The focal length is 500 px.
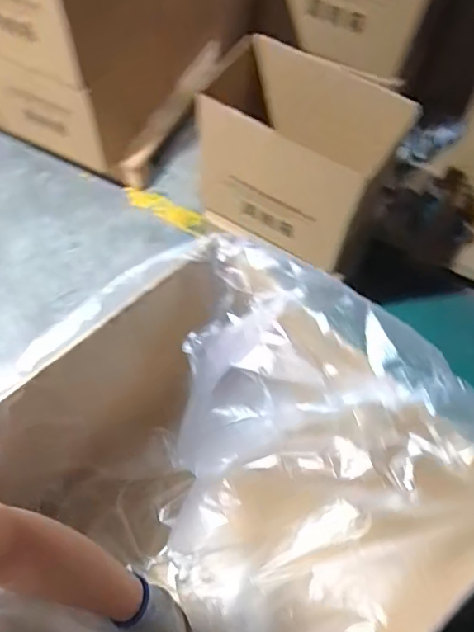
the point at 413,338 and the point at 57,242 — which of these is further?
the point at 57,242

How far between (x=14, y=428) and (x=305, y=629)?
352mm

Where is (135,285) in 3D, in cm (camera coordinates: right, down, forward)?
(-10.9, -2.7, 54.3)

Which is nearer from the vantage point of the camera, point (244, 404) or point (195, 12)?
point (244, 404)

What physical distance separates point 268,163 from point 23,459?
3.485ft

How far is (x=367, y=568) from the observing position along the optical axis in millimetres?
402

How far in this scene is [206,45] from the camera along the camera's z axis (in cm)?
191.9

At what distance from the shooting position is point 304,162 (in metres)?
1.380

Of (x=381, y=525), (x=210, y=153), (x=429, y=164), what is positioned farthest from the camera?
(x=429, y=164)

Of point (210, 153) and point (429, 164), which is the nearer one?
point (210, 153)

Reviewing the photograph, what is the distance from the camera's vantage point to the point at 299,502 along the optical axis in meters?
0.525

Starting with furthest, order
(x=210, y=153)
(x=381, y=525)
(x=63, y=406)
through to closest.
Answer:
(x=210, y=153) → (x=63, y=406) → (x=381, y=525)

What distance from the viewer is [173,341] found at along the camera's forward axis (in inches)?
25.28

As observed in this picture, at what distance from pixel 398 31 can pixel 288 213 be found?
21.01 inches

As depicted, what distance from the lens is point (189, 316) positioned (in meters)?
0.629

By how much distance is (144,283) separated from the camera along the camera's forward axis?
1.797ft

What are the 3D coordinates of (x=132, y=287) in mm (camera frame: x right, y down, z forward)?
(-112, -24, 542)

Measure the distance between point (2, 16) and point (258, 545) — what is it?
1.622m

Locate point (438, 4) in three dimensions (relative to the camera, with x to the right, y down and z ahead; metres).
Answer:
(0.623, -0.934, 1.832)

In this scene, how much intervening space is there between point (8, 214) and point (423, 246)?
141.0 cm

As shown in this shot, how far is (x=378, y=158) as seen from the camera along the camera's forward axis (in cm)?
134.3

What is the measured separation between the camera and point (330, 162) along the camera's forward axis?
1364 millimetres

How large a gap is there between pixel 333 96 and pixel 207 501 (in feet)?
3.880
